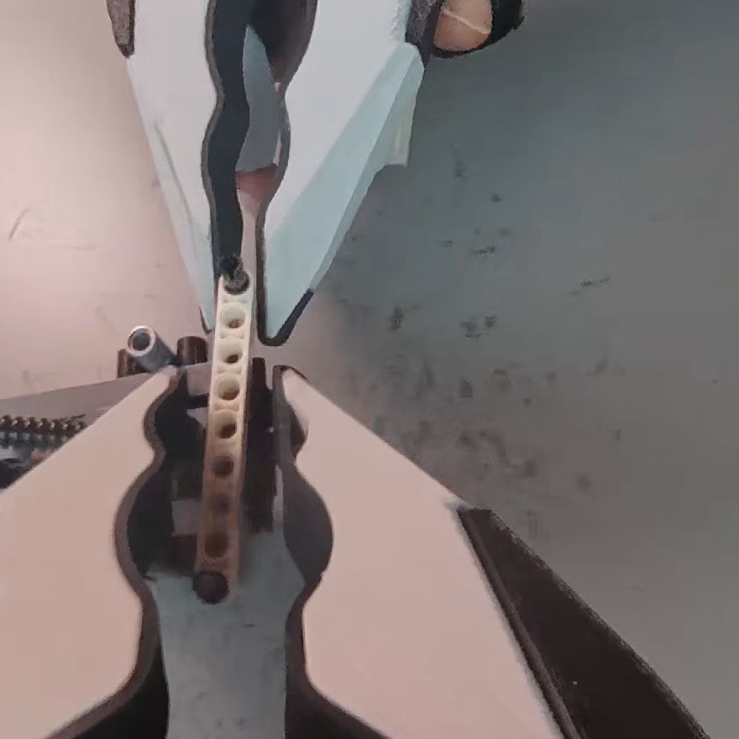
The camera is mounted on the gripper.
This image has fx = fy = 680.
Q1. Let me know the depth of pixel (x=599, y=681). Report lengths in m.
A1. about 0.075 m

Q2. Range to pixel (x=428, y=368) in m?
A2. about 0.210 m

Q3. Quick one: pixel (x=67, y=6) or pixel (x=335, y=343), which is farther out from the camera?
A3. pixel (x=67, y=6)

Q4. Please tell me whether pixel (x=328, y=708) or pixel (x=466, y=156) is farther from the camera.
A4. pixel (x=466, y=156)

